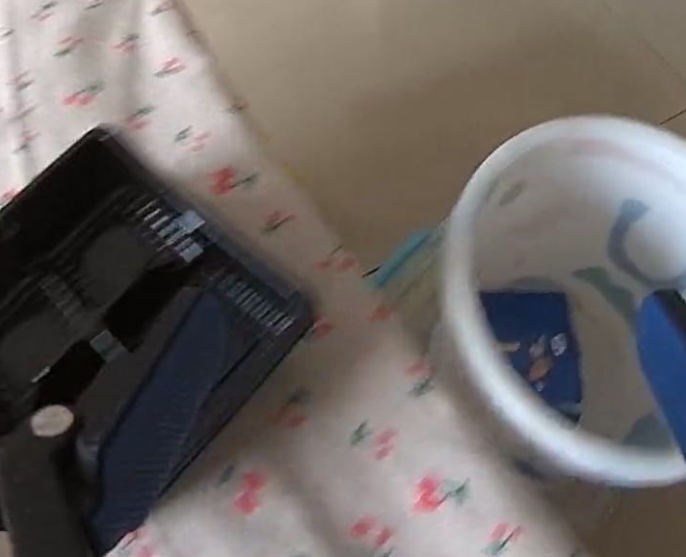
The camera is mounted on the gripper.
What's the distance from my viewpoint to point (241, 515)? around 0.194 metres
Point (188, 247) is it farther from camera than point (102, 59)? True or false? false
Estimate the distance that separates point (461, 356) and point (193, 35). around 0.213 metres
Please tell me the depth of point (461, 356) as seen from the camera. around 0.232 metres
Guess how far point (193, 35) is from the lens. around 0.292 metres
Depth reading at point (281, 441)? around 0.208 metres
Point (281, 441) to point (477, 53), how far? around 0.645 metres
